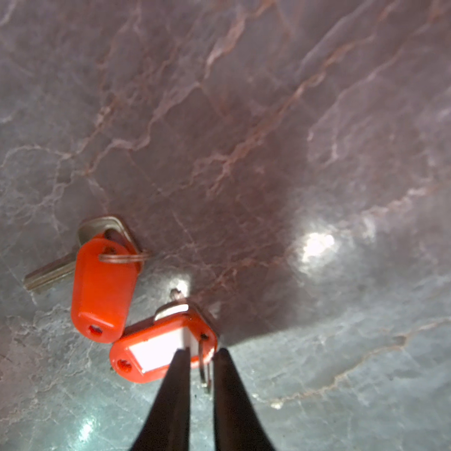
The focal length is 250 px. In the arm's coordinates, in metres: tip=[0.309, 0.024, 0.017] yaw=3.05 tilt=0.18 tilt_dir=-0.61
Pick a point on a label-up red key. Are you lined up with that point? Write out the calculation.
Label-up red key: pixel (153, 349)
Where the gripper would land: (201, 351)
Offset right in the image ≈ -0.019 m
Offset up in the image ≈ -0.001 m
Image right, in the arm's axes = (cos(yaw), sin(yaw)) = (cos(3.05), sin(3.05)) = (-0.996, 0.091)
Image up, in the arm's axes = (-sin(yaw), cos(yaw)) = (-0.091, -0.996)
Move = offset right × image right + offset up × image up = -0.019 × (-0.996, 0.091) + (-0.001) × (-0.091, -0.996) = (0.019, -0.001) m
Goal = tip + move = (0.309, 0.024) + (0.019, -0.001) = (0.328, 0.023) m
Length of the move = √(0.019² + (-0.001)²) = 0.019 m
Lined up (within 0.02 m)? 0.019 < 0.02, so yes
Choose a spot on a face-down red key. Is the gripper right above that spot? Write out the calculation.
Face-down red key: pixel (104, 289)
Where the gripper would land: (201, 351)
Offset right in the image ≈ -0.035 m
Offset up in the image ≈ 0.027 m
Image right, in the arm's axes = (cos(yaw), sin(yaw)) = (cos(3.05), sin(3.05)) = (-0.996, 0.091)
Image up, in the arm's axes = (-sin(yaw), cos(yaw)) = (-0.091, -0.996)
Move = offset right × image right + offset up × image up = -0.035 × (-0.996, 0.091) + 0.027 × (-0.091, -0.996) = (0.032, -0.030) m
Goal = tip + move = (0.309, 0.024) + (0.032, -0.030) = (0.341, -0.006) m
Length of the move = √(0.032² + (-0.030)²) = 0.044 m
Lined up (within 0.02 m)? 0.044 ≥ 0.02, so no
